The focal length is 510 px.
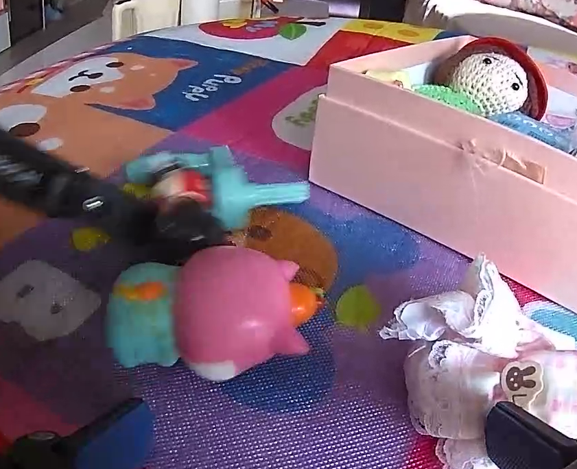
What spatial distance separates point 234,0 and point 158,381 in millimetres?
859

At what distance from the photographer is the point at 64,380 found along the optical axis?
16.0 centimetres

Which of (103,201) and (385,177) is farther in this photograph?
(385,177)

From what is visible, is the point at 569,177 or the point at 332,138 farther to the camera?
the point at 332,138

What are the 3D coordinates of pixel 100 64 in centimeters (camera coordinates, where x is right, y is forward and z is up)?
(-17.2, 42.8, 15.8)

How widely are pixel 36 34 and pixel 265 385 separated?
123.17 inches

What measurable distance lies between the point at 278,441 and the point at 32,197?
0.348 ft

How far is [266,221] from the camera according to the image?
24.7cm

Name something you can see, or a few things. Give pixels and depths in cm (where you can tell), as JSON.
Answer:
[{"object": "pink toy", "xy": [235, 315], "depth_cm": 15.0}, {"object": "lace doll", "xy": [475, 362]}]

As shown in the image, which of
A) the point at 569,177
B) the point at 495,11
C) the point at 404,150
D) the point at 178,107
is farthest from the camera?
the point at 495,11

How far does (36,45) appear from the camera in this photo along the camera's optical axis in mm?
2420

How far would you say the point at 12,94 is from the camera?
37.5 centimetres

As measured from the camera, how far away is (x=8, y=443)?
136 mm

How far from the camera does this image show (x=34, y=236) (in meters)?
0.22

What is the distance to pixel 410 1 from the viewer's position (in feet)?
6.45

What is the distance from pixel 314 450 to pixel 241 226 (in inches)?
4.65

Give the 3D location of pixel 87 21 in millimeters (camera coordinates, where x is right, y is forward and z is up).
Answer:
(-1274, 2868, 1366)

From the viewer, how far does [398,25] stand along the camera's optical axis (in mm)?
536
